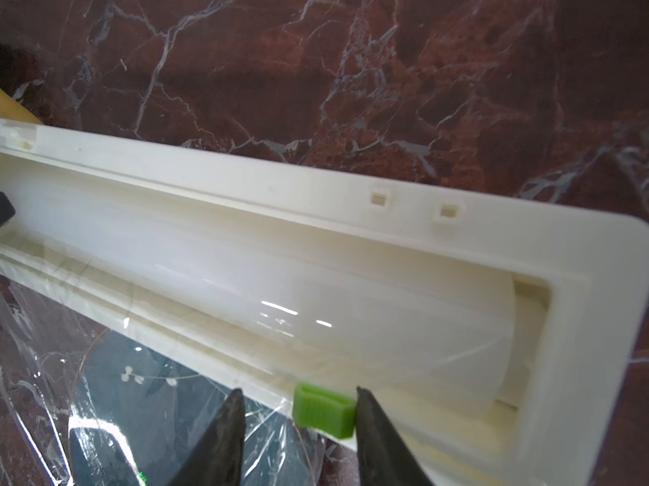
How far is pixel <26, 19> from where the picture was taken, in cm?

The range from the camera to pixel <26, 19> is 25.3 centimeters.

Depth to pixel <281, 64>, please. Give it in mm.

From the lens, pixel <281, 64> is about 186 millimeters away.

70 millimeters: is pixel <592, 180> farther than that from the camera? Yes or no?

Yes.

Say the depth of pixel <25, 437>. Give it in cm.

Pixel <25, 437> is at a depth of 26.5 centimeters.

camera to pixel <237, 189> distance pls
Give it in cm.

The estimated depth of pixel <237, 189> from the camera is 11.1 centimeters.

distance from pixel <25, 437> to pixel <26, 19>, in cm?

The real-world distance between pixel <25, 437> and pixel <26, 19> is approximately 41.8 centimeters.

